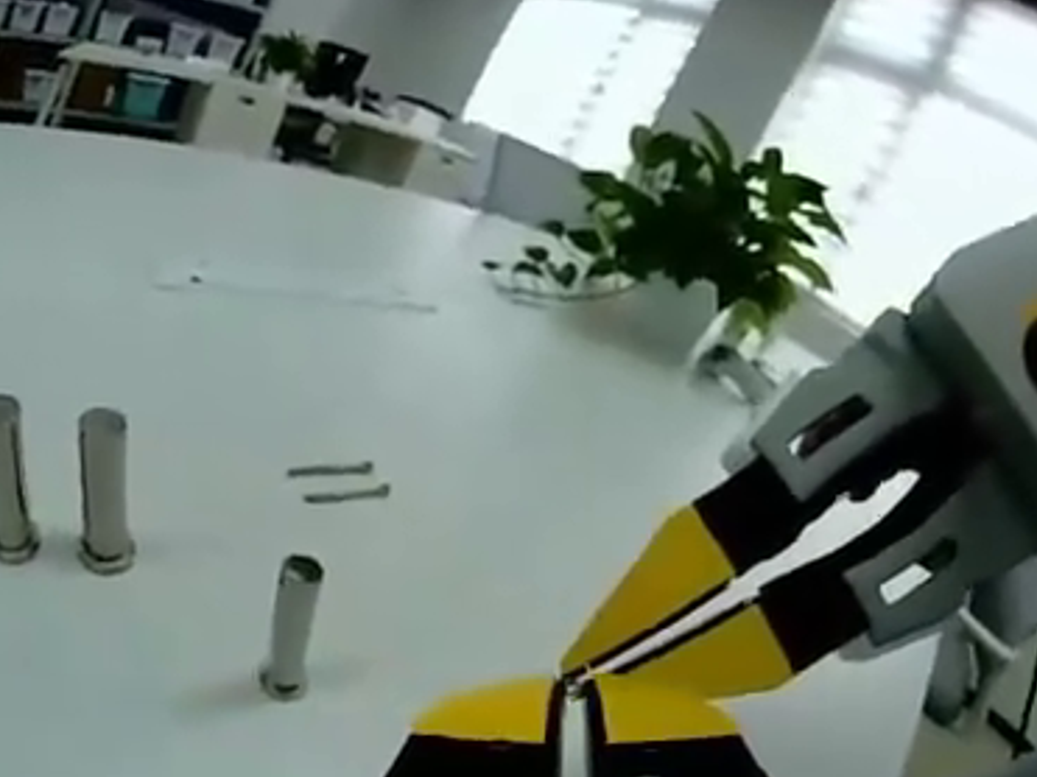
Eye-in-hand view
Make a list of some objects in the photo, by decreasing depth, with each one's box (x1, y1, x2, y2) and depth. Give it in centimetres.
1. white desk: [36, 42, 472, 184]; 325.1 cm
2. black computer monitor: [305, 42, 369, 103]; 302.8 cm
3. green potted plant: [257, 31, 316, 87]; 255.2 cm
4. green potted plant: [486, 115, 844, 349]; 82.3 cm

